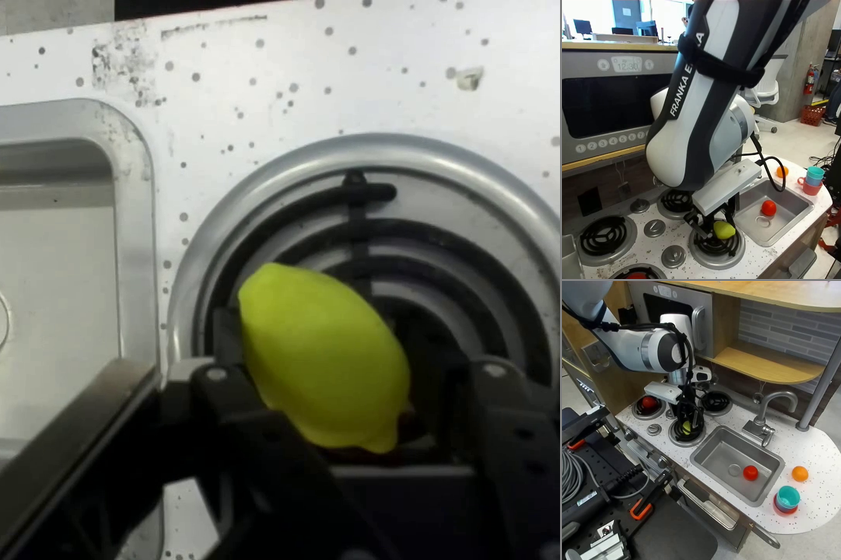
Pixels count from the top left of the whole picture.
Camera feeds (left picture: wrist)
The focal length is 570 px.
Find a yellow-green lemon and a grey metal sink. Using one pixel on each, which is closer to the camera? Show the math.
Yellow-green lemon: pixel (323, 354), depth ≈ 14.6 cm
Grey metal sink: pixel (134, 226), depth ≈ 20.0 cm
Compare the depths: 14.6 < 20.0
Answer: yellow-green lemon
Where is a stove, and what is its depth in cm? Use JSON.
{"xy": [390, 149], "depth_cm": 17.4}
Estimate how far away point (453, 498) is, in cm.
8.6
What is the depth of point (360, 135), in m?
0.18
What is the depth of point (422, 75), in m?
0.18
